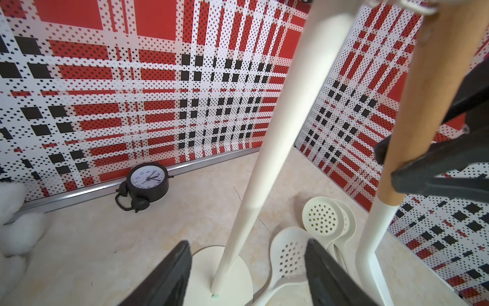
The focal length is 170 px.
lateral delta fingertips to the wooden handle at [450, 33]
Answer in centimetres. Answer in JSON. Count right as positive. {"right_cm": 8.0}
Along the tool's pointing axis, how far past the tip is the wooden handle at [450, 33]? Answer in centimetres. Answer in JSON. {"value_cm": 1.8}
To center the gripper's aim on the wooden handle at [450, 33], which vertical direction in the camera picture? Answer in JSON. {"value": "up"}
